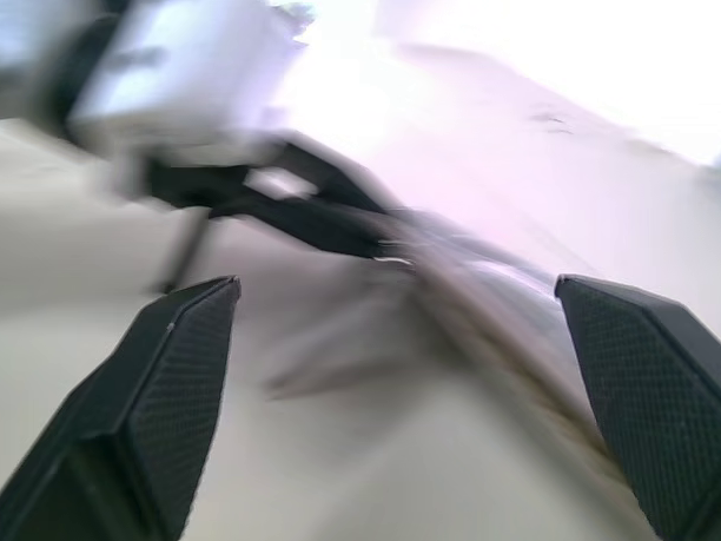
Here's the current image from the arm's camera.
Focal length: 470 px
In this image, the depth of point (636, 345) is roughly 0.073 meters.
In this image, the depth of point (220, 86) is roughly 0.117 meters.
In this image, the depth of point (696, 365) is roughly 0.062 meters.
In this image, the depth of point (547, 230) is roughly 0.362 meters.
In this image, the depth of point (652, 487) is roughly 0.069 meters.
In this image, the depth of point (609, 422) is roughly 0.081 meters.
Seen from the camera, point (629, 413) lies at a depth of 0.075 meters.
